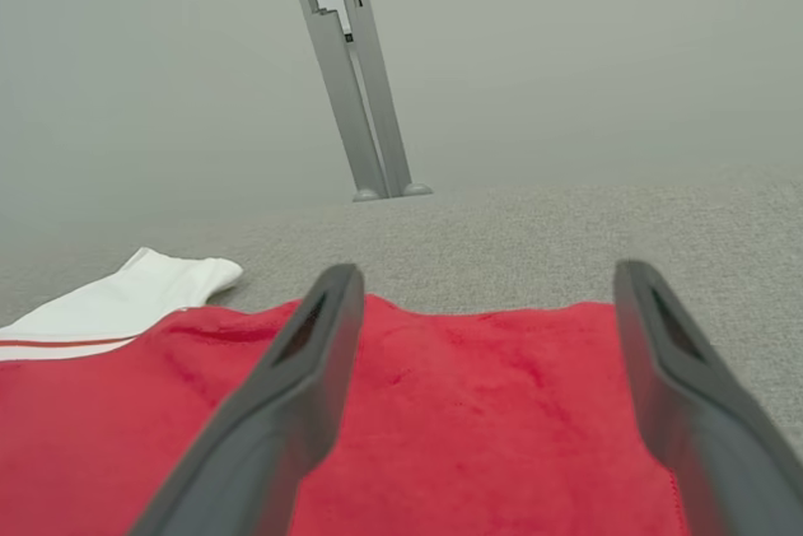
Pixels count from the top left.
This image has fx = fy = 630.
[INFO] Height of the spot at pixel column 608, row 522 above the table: 0 cm
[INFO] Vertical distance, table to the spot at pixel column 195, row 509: 14 cm
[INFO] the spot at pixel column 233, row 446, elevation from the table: 14 cm
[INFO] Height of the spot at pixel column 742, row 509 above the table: 13 cm
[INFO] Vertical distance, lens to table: 19 cm
